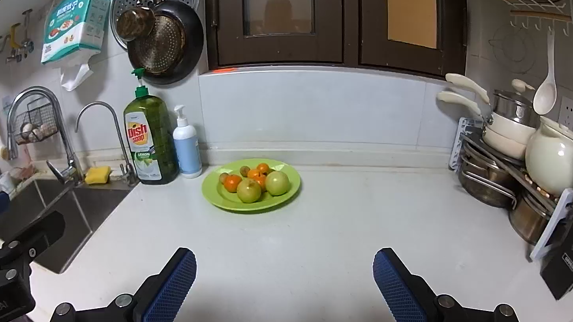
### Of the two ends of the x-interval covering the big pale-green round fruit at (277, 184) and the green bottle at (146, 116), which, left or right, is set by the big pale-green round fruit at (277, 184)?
right

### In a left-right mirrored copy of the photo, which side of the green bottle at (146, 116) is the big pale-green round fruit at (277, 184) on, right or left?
left

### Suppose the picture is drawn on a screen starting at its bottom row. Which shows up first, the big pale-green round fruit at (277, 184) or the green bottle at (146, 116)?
the big pale-green round fruit

